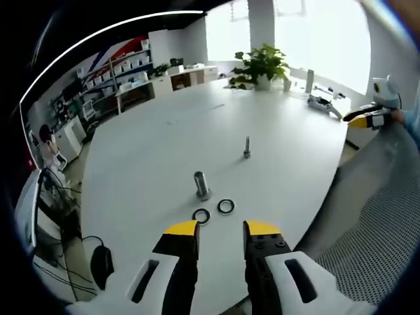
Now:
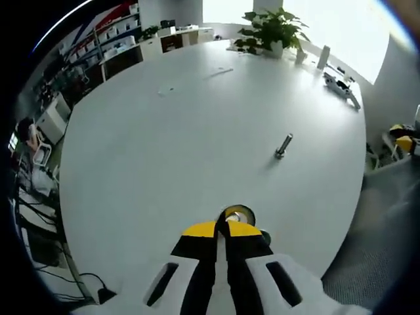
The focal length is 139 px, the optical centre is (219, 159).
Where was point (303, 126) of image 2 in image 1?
[273, 137]
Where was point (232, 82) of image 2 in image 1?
[222, 113]
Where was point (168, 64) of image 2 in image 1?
[176, 101]
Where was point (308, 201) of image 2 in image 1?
[270, 182]
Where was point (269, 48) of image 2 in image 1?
[256, 83]
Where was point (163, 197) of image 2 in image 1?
[165, 179]
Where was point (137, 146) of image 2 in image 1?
[152, 153]
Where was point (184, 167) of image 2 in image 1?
[182, 163]
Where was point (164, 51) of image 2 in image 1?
[174, 89]
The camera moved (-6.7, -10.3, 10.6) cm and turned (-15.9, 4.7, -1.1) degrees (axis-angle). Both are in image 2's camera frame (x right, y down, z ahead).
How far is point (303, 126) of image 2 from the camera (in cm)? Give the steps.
Same point in image 1: (273, 137)
Lens distortion: too large to triangulate
Depth ≈ 29.6 cm
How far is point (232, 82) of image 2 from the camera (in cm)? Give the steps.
Same point in image 1: (222, 113)
Lens distortion: too large to triangulate
Depth ≈ 39.3 cm
